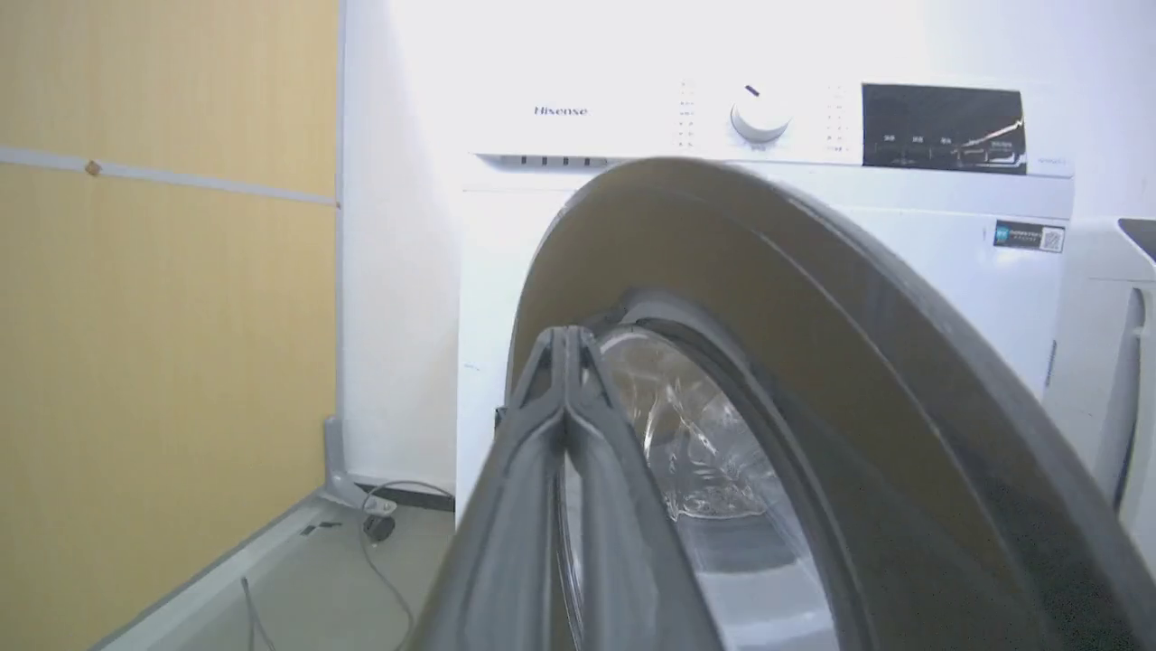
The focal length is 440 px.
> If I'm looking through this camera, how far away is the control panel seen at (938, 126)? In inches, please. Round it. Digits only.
16
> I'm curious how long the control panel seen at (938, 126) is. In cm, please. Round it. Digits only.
16
